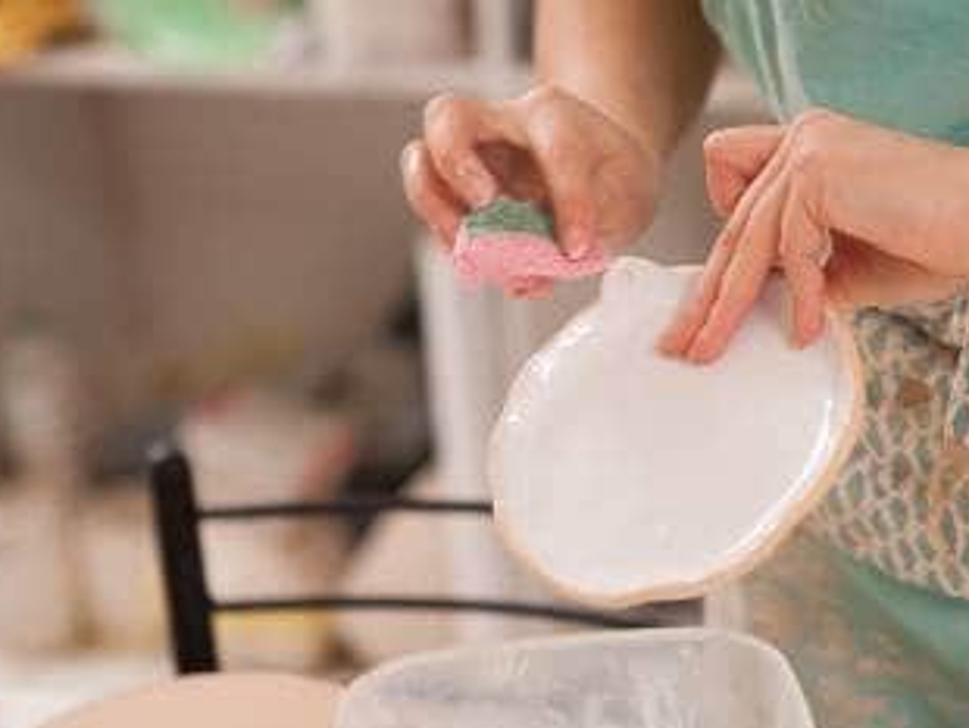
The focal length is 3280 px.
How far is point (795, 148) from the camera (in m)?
1.260
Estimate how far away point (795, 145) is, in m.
1.261
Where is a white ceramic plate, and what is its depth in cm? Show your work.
Position in the image: (667, 445)
Edge pixels: (498, 517), (858, 367)
Size in pixels = sqrt((858 - 498)^2 + (517 - 367)^2) = 390 px
Real size ≈ 15.3 cm
Distance from the camera = focal length * real size / size in pixels = 3280 * 15.3 / 390 = 128.7 cm
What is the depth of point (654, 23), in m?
1.517
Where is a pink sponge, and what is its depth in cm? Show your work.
Position in the image: (517, 248)
Edge pixels: (457, 239), (607, 260)
Size in pixels = sqrt((607 - 457)^2 + (260 - 239)^2) = 151 px
Real size ≈ 6.2 cm
Distance from the camera = focal length * real size / size in pixels = 3280 * 6.2 / 151 = 134.7 cm
